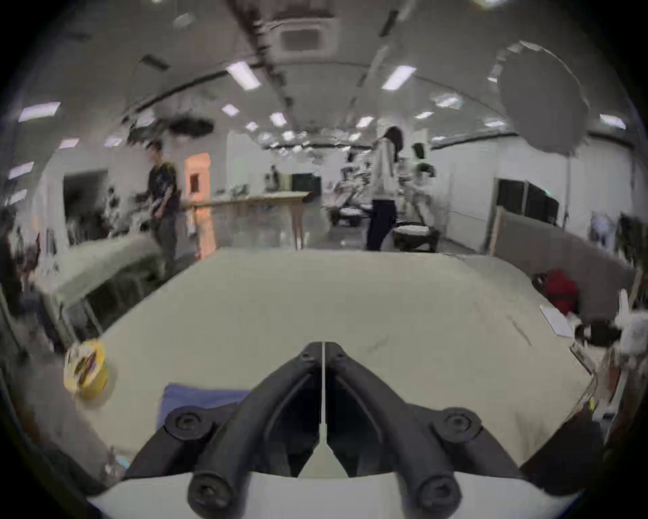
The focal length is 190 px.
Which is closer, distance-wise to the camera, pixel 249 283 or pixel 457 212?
pixel 249 283

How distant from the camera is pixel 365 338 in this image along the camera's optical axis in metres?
0.462

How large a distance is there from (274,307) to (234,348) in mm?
198

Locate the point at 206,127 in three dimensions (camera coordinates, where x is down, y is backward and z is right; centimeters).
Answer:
(-477.3, -494.3, -423.7)

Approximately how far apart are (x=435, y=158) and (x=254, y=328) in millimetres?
4157

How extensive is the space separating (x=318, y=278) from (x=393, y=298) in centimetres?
30.3

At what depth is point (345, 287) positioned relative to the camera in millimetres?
717

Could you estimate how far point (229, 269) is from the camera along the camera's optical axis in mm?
830

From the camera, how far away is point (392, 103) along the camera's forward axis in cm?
443.5

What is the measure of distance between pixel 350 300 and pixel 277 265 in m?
0.417

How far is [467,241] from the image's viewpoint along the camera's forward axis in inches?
98.13

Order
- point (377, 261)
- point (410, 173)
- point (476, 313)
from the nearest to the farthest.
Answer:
1. point (476, 313)
2. point (377, 261)
3. point (410, 173)

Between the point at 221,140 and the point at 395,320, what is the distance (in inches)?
292.19

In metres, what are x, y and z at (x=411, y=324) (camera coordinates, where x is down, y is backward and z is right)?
(0.189, -0.505, 0.255)

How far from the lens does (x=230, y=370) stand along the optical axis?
1.120ft

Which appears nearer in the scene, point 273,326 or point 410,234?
point 273,326

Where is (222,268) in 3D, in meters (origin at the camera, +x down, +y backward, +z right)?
(0.041, -0.828, -0.484)

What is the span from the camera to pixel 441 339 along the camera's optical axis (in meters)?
0.438

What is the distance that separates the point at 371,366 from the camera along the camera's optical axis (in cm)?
37.5

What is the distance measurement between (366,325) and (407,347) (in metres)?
0.133

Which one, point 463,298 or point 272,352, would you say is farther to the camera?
point 463,298

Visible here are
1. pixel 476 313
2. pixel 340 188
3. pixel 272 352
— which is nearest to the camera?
pixel 272 352

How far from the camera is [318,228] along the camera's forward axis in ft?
12.538
